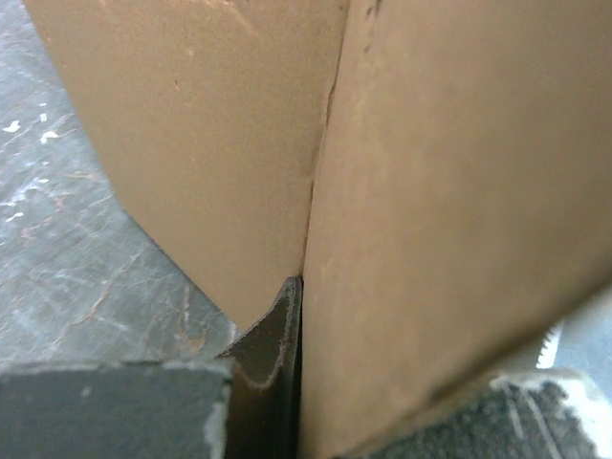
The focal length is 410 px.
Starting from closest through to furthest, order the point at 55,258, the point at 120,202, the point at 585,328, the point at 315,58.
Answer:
1. the point at 315,58
2. the point at 55,258
3. the point at 120,202
4. the point at 585,328

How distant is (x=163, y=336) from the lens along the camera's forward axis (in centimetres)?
28.7

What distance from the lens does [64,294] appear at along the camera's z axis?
10.83 inches

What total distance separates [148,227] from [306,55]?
227 millimetres

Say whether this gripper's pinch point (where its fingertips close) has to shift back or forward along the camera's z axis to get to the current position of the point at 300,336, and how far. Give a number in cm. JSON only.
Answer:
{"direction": "back", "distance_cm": 5.7}

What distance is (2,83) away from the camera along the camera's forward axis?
0.325 m

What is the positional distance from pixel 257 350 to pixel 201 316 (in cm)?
23.6

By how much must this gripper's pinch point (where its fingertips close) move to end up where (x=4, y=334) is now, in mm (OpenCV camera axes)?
(-185, 45, 104)

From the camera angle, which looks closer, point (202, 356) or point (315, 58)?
point (315, 58)

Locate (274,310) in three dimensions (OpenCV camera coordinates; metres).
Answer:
(-0.008, 0.021, 0.106)

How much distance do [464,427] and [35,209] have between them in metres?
0.333

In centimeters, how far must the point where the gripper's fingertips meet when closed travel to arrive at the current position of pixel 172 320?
17.9

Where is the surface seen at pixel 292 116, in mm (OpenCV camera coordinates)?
(-4, -33, 120)

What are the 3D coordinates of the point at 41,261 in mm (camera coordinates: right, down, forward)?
(-178, 22, 279)

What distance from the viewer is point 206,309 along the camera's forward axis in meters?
0.307

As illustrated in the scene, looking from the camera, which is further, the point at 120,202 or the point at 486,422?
the point at 120,202

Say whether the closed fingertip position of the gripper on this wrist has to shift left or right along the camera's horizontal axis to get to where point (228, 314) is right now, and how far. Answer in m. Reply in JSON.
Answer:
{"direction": "left", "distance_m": 0.055}

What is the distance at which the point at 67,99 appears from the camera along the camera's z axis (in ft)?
1.119

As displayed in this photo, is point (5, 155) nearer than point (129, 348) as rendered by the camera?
No

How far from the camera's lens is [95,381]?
0.106ft

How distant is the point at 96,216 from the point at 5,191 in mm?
61

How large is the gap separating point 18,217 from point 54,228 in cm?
2.4

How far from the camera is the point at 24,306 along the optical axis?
0.865 ft

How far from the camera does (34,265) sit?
0.907 feet

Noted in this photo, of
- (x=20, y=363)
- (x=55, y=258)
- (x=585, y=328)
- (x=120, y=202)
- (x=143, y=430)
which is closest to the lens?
(x=143, y=430)

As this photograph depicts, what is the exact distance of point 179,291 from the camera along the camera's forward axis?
12.02 inches

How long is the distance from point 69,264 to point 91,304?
33 mm
